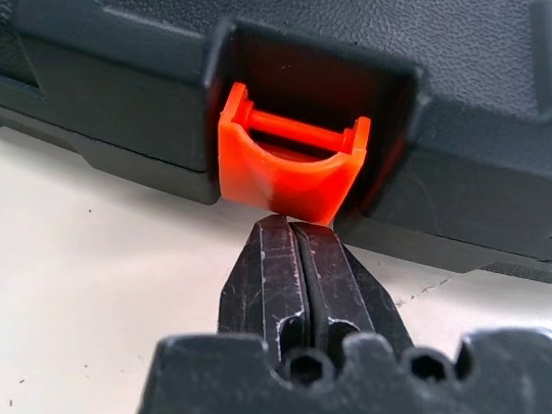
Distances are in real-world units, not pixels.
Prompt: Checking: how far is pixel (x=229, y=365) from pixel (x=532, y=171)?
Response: Around 5 centimetres

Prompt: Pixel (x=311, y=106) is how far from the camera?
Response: Around 7 centimetres

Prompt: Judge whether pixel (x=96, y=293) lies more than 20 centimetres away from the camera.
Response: No

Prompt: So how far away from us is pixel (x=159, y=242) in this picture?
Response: Around 11 centimetres

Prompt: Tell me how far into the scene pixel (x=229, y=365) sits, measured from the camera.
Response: Around 4 centimetres

